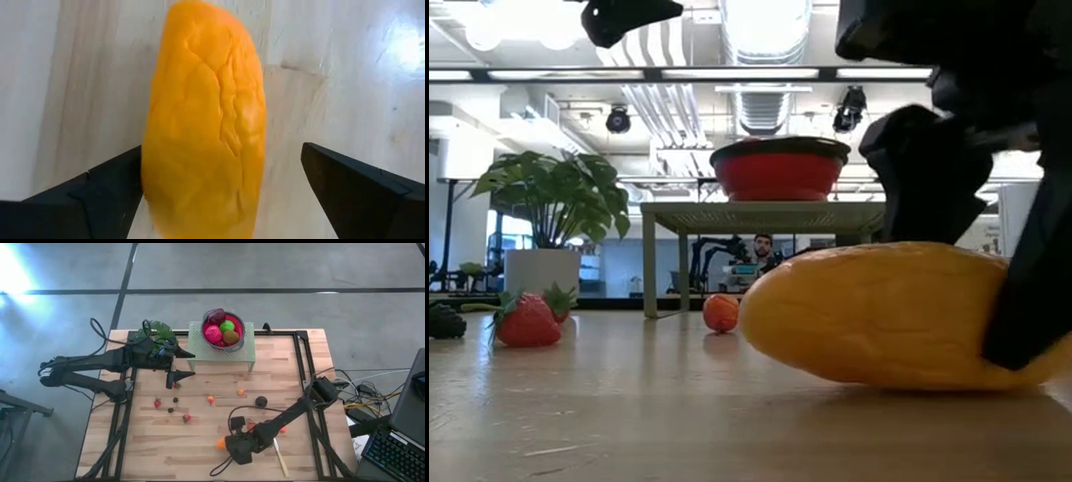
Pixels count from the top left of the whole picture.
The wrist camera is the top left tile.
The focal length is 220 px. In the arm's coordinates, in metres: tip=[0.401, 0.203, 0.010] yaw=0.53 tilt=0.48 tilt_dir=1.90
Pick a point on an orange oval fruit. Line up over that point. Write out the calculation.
Orange oval fruit: at (206, 119)
Spot straight below the gripper: (232, 154)
Gap right in the image ~ -0.016 m
Gap up in the image ~ 0.014 m
Image right, in the arm's axes = (cos(yaw), sin(yaw)) = (cos(0.53), sin(0.53)) = (0.863, 0.506)
Image up, in the arm's axes = (-sin(yaw), cos(yaw)) = (-0.506, 0.863)
Move = gap right * image right + gap up * image up = -0.016 * (0.863, 0.506) + 0.014 * (-0.506, 0.863) = (-0.021, 0.004) m
Target = tip + move = (0.401, 0.203) + (-0.021, 0.004) = (0.380, 0.207) m
Length of the move = sqrt((-0.021)**2 + 0.004**2) = 0.021 m
Lined up before the move (within 0.02 m)? 0.021 >= 0.02, so no
